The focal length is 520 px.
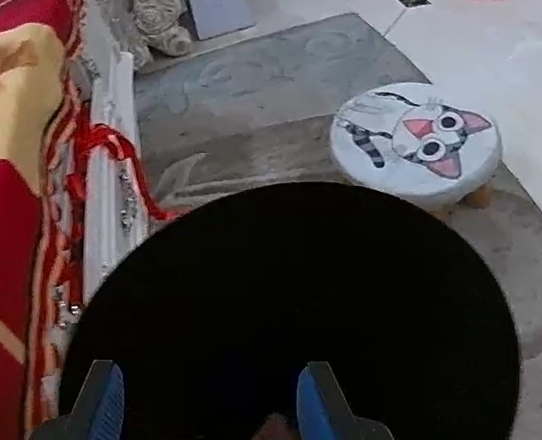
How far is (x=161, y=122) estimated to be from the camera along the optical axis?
3.883 feet

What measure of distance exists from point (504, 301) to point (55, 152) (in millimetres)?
375

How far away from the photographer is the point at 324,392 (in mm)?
106

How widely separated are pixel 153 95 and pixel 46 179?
0.946 m

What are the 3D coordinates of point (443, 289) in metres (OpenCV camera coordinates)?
(0.087, 0.033, 0.250)

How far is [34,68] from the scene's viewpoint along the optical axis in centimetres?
44.0

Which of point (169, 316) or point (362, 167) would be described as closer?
point (169, 316)

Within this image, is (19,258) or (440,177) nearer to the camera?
(19,258)

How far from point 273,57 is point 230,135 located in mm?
331

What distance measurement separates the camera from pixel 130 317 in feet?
0.861

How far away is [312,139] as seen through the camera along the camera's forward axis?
105.4 centimetres

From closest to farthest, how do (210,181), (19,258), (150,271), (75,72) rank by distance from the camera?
(150,271), (19,258), (75,72), (210,181)

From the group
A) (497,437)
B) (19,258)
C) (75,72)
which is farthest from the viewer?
(75,72)

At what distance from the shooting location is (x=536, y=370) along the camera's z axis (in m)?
0.654

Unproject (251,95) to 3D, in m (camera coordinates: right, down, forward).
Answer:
(-0.041, -0.290, 1.197)

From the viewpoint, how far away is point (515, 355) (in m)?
0.187

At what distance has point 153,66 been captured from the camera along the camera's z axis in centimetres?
139.2

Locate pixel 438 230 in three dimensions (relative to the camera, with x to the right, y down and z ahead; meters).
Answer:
(0.080, 0.005, 0.241)

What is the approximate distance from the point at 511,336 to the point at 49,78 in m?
0.446

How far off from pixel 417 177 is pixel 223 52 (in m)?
0.840

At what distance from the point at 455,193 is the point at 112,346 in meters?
0.569

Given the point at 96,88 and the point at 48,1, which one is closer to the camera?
the point at 48,1

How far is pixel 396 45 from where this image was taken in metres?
1.273
